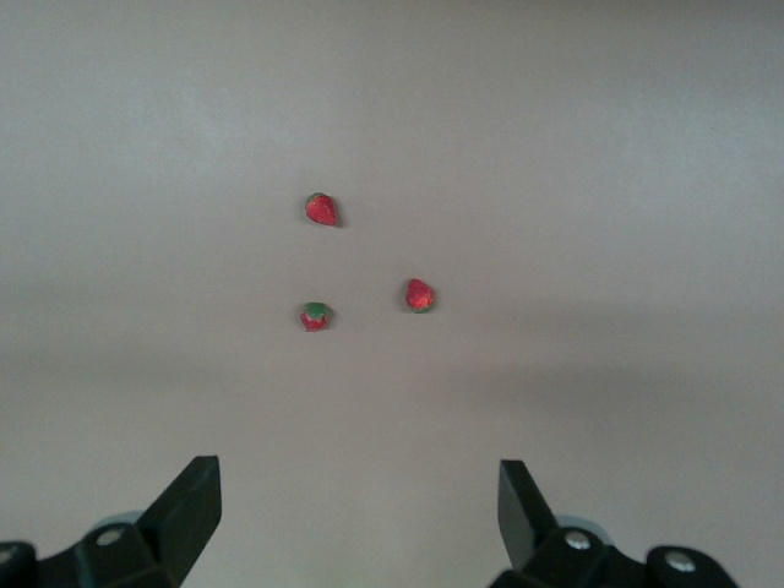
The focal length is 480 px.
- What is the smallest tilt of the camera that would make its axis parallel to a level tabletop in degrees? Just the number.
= 78
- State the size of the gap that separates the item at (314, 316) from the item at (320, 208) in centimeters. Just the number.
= 9.2
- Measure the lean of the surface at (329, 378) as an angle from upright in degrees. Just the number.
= 90
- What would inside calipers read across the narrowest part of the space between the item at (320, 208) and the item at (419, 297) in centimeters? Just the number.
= 10.5
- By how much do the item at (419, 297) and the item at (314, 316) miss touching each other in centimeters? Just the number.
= 9.2
